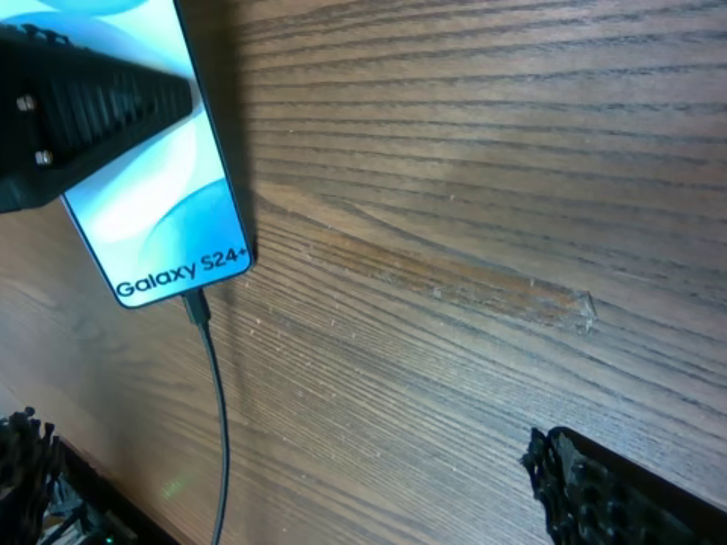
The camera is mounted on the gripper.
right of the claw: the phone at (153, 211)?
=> No.
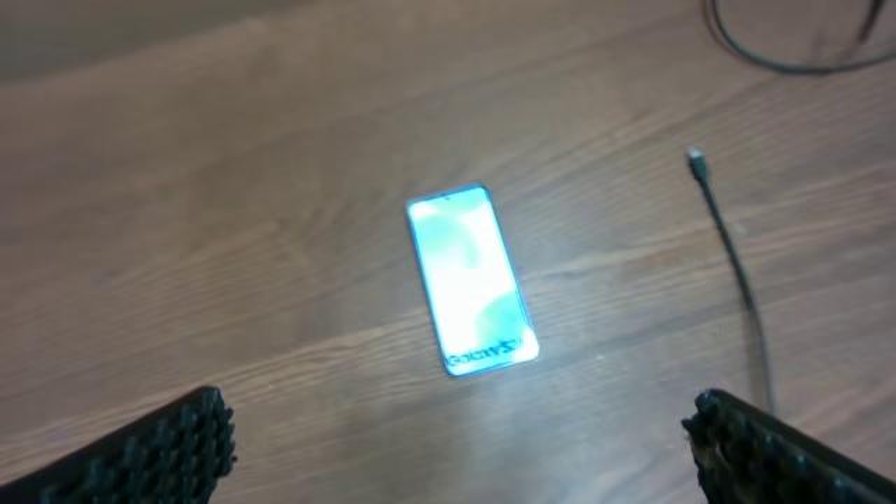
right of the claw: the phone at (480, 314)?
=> Yes.
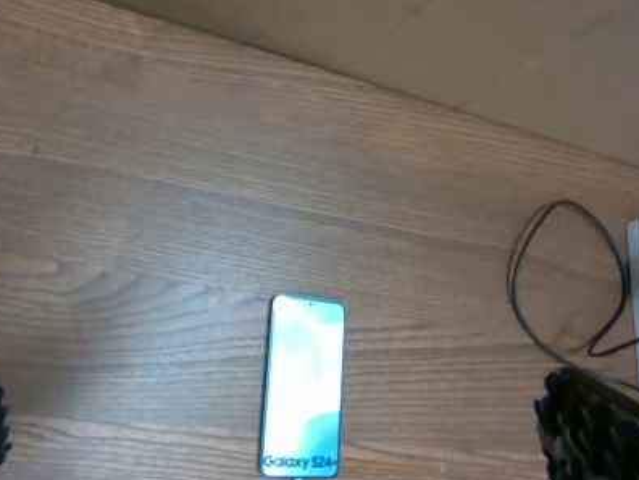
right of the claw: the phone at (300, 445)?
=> Yes.
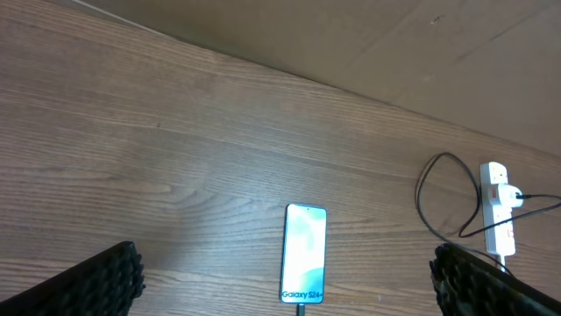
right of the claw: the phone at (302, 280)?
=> Yes.
